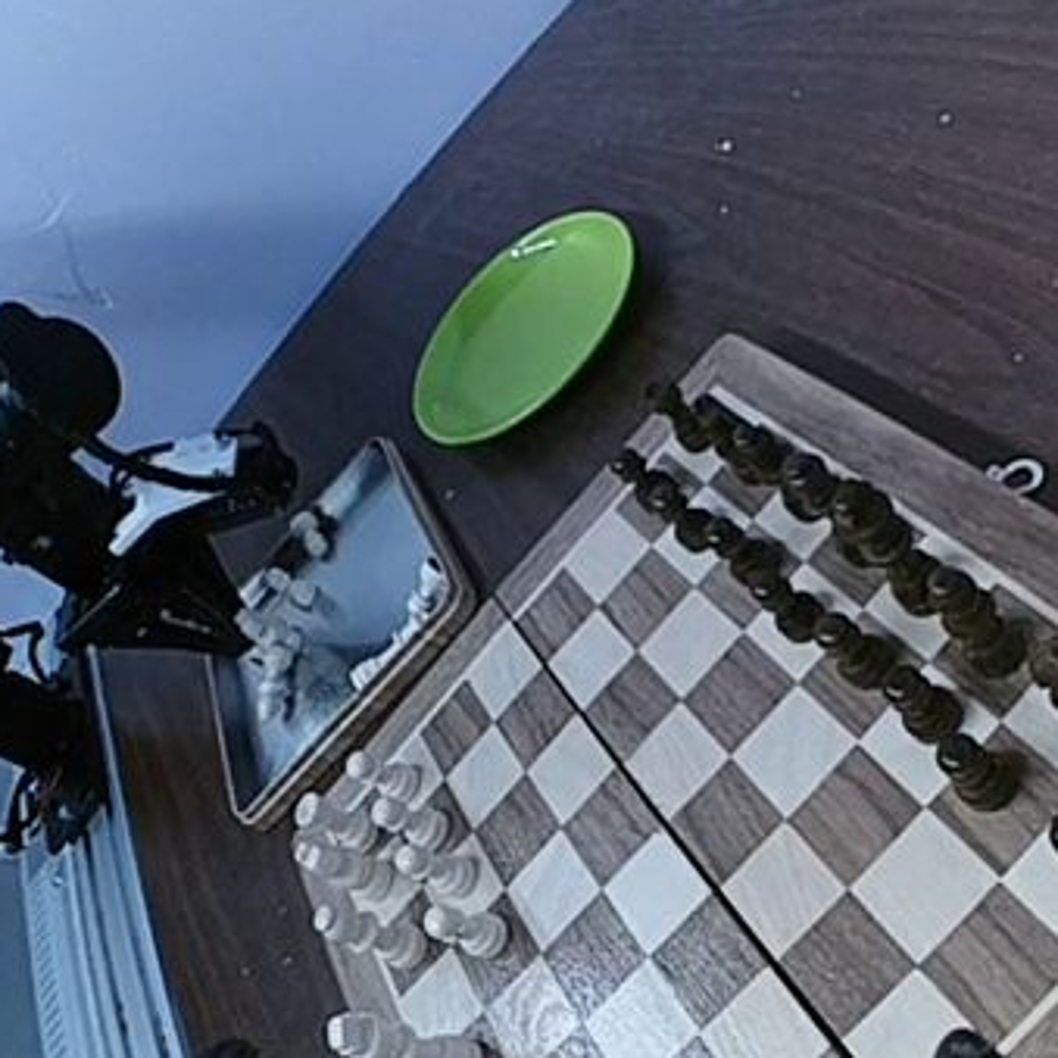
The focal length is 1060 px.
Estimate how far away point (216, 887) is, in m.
0.499
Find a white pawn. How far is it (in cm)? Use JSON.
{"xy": [475, 934], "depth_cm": 32.9}
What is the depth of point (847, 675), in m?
0.290
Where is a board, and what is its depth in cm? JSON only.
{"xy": [897, 912], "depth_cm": 25.1}
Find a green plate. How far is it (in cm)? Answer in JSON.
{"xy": [532, 319], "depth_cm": 56.6}
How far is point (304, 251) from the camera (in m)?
0.850
